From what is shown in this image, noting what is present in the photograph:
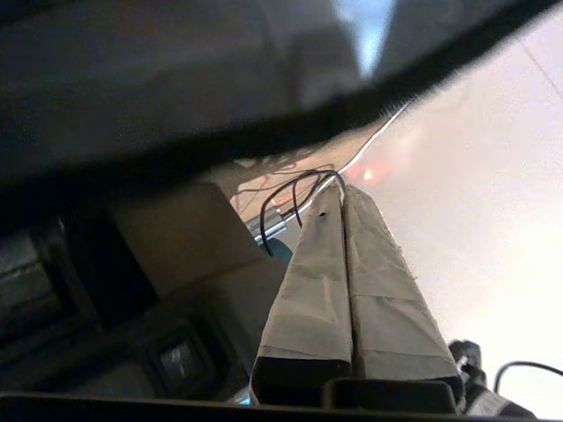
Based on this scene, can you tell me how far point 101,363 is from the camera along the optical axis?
25.2cm

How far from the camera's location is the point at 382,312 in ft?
0.257

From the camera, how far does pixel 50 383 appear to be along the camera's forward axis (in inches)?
9.46

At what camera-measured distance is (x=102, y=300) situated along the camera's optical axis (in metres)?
0.281

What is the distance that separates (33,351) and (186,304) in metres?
0.098

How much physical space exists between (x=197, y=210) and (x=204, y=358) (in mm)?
143

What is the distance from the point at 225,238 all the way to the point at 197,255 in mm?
36

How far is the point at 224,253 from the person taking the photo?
0.332 metres

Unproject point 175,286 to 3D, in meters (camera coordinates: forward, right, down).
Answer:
(0.298, -0.081, 0.059)

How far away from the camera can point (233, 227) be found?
37.0 centimetres

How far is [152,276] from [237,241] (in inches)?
3.22

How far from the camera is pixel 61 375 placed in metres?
0.243

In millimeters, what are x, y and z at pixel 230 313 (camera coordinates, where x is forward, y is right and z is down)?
(287, -37, 77)

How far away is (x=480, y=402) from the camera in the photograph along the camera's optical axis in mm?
396

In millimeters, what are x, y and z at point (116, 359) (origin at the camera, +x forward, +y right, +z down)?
(256, -108, 98)

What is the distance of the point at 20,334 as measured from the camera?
0.256 meters
